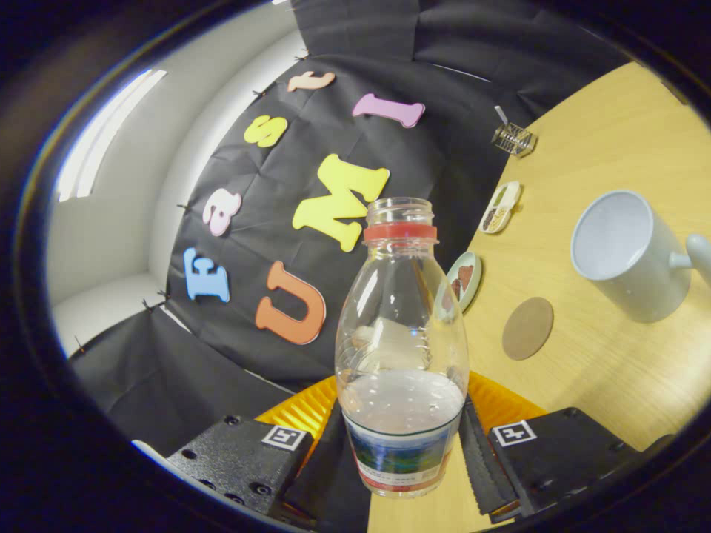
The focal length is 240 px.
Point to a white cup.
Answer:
(629, 255)

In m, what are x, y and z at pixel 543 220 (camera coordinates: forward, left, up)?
(0.312, -0.320, 0.095)

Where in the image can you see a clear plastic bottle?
(401, 348)

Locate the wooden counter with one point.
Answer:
(629,385)

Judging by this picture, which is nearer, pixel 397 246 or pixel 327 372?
pixel 397 246

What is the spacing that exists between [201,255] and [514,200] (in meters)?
1.24

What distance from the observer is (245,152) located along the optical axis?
0.92 meters

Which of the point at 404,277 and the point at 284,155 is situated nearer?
the point at 404,277

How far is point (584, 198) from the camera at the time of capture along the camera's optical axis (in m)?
0.20

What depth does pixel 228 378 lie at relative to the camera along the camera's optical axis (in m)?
0.83

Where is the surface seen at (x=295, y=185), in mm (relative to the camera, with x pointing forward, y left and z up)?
(870, 249, 361)

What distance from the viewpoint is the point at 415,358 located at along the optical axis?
0.08 m

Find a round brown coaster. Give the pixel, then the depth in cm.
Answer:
[527,328], 24.1 cm

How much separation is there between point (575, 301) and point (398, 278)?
23.9cm

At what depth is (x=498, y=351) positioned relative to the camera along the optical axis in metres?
0.28

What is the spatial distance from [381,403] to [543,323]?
0.26 meters

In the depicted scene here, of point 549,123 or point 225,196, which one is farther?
point 225,196

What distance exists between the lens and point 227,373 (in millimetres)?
858

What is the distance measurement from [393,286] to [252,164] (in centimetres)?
109.4

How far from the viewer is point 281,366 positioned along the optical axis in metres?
0.89

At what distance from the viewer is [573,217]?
223 mm
